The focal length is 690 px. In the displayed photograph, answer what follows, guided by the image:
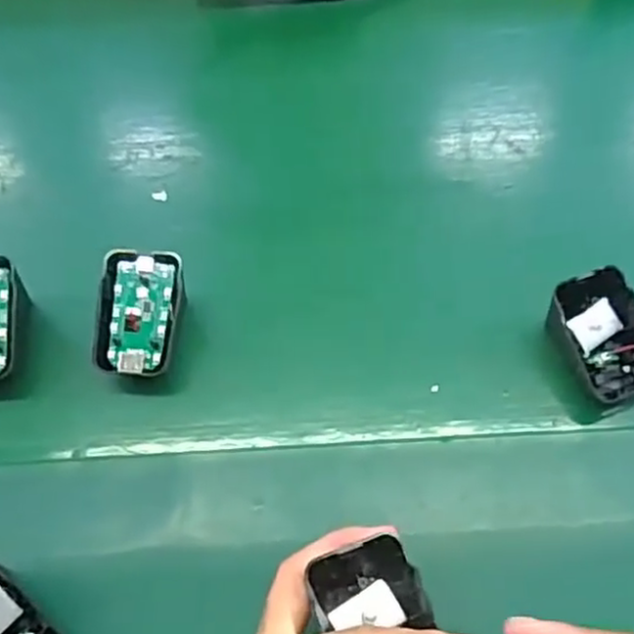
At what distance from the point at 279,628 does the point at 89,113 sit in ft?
1.309

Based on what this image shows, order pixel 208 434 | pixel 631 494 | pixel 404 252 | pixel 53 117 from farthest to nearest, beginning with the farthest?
pixel 53 117, pixel 404 252, pixel 208 434, pixel 631 494

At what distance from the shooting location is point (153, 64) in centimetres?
55.9

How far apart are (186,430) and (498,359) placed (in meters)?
0.181

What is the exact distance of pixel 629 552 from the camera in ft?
1.058

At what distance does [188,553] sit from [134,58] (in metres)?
0.389

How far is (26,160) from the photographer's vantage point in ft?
1.638

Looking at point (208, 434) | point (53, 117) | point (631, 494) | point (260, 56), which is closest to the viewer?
point (631, 494)

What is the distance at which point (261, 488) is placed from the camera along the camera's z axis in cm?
35.3

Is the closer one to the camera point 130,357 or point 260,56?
point 130,357

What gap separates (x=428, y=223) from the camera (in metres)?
0.487

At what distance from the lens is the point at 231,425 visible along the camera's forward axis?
1.268ft

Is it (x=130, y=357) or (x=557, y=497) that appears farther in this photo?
(x=130, y=357)

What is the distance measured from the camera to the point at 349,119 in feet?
1.829

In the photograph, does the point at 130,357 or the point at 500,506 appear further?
the point at 130,357

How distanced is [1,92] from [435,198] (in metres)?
0.325

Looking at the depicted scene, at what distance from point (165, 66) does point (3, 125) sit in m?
0.127

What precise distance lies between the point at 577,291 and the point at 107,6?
1.428 feet

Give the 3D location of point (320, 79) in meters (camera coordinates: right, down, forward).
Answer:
(0.004, -0.192, 0.584)

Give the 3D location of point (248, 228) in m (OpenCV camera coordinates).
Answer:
(-0.046, -0.058, 0.478)

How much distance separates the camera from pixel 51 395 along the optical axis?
40.8 cm

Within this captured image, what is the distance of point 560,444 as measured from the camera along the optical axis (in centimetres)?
35.5

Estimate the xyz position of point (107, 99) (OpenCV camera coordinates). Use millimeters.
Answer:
(-153, -159, 538)
